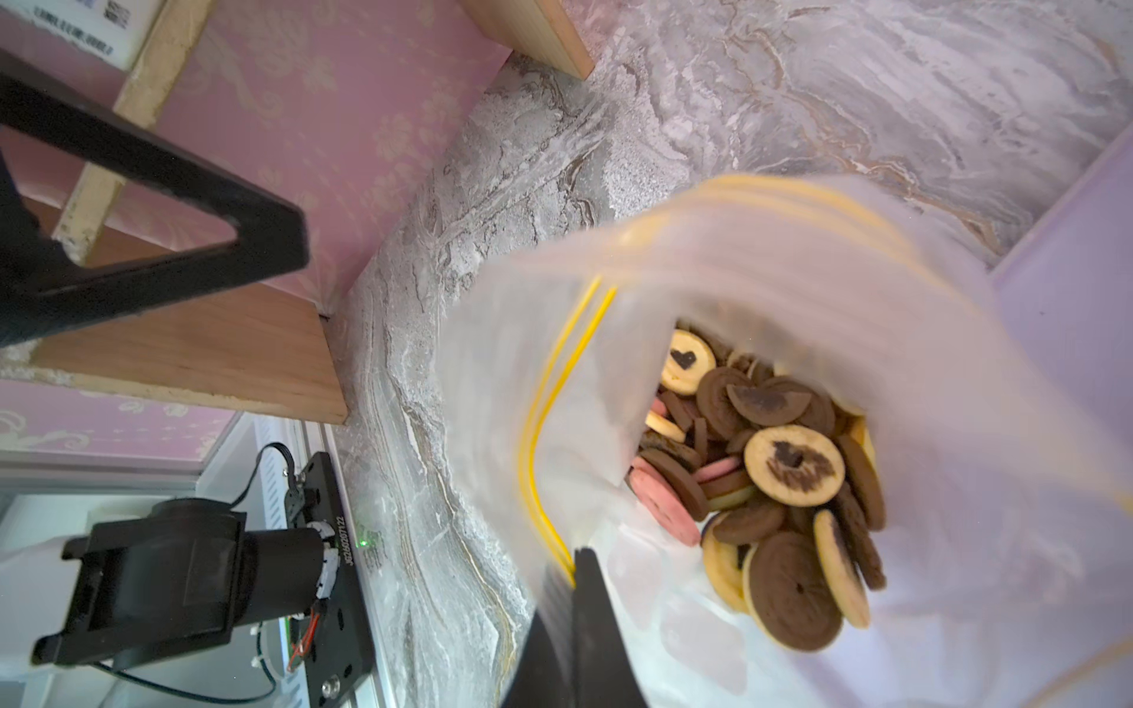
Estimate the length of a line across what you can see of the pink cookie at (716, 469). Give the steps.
Real size ≈ 1.8 cm
Opposite edges: (693, 479), (740, 460)
Size in pixels = √((740 - 693)² + (479 - 460)²) = 51 px
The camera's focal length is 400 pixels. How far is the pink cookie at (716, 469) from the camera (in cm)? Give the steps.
Depth = focal length · real size / size in pixels = 400 · 1.8 / 51 = 14.1 cm
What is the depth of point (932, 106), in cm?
19.4
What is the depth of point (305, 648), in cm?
32.0
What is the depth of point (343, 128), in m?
0.433
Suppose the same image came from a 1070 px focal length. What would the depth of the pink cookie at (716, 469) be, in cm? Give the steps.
Depth = focal length · real size / size in pixels = 1070 · 1.8 / 51 = 37.8 cm
